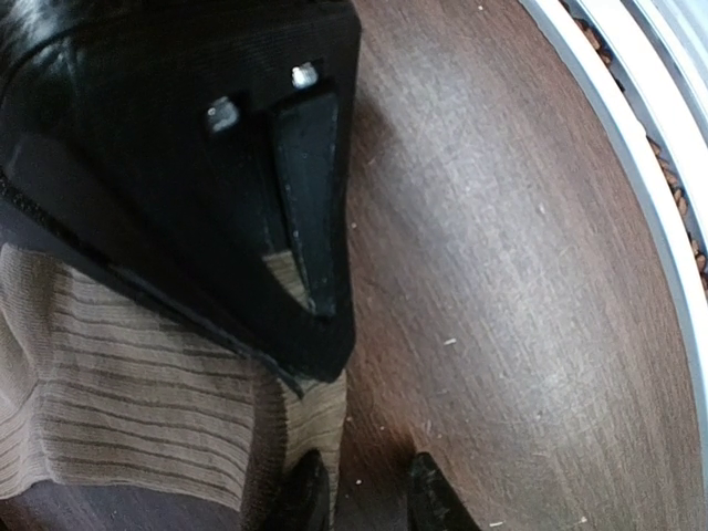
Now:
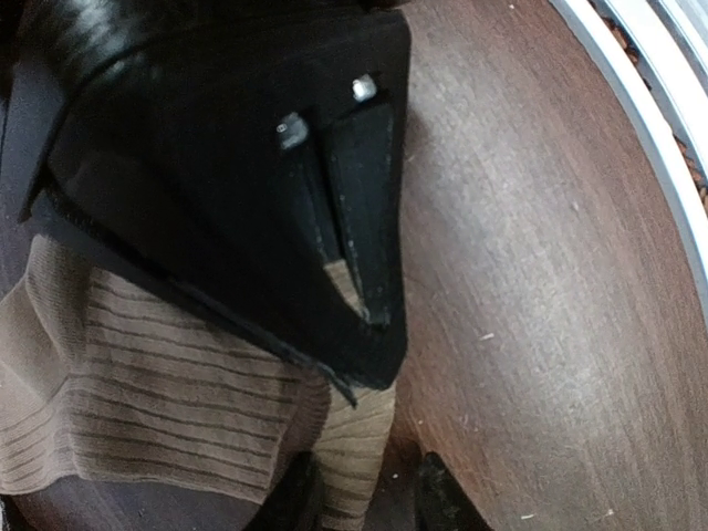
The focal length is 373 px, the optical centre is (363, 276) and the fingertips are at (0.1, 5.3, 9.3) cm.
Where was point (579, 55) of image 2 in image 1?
[548, 56]
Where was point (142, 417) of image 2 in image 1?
[108, 420]
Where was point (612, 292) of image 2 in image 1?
[580, 297]
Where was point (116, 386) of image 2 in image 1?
[82, 391]
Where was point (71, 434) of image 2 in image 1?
[43, 439]
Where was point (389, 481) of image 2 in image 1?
[353, 488]
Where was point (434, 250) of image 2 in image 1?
[394, 254]
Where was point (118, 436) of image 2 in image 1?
[88, 440]
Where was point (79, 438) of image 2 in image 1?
[50, 443]
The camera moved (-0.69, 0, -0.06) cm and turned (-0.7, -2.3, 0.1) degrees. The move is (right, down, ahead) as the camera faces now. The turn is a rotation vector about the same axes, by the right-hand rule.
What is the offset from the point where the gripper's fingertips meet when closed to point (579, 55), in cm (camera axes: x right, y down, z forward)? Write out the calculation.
Match in image 1: (548, 56)
Lens distortion: too large to triangulate
Depth ≈ 9.2 cm
Right of the camera ≈ 7.0 cm
Down from the camera ≈ -7.1 cm
From the fingertips = (right, down, depth) − fingertips = (7.0, -7.1, 9.2) − (0.1, 5.3, 9.3) = (6.9, -12.4, -0.1) cm
If I closed now, would that point be between the fingertips? no
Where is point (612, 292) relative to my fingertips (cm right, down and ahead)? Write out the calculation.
Match in image 1: (580, 297)
Lens distortion: too large to triangulate
Depth ≈ 9.3 cm
Right of the camera ≈ 7.3 cm
Down from the camera ≈ 0.5 cm
From the fingertips = (right, down, depth) − fingertips = (7.3, 0.5, 9.3) − (0.1, 5.3, 9.3) = (7.2, -4.8, 0.0) cm
If I closed now, would that point be between the fingertips? no
